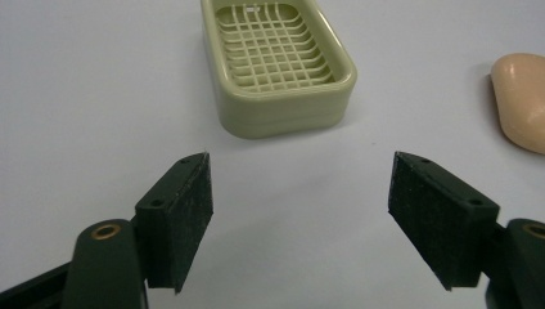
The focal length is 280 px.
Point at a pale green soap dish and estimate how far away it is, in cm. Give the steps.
Position in the image: (284, 74)
Edges: (212, 71), (345, 52)
Size in pixels = sqrt((345 - 212)^2 + (71 - 52)^2) = 134 px
Actual size ≈ 8.5 cm
Depth = focal length * actual size / size in pixels = 280 * 8.5 / 134 = 17.8 cm
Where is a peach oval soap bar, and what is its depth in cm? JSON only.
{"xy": [519, 67], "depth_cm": 20.4}
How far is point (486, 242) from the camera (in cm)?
6.8
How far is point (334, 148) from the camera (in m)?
0.18
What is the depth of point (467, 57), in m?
0.24
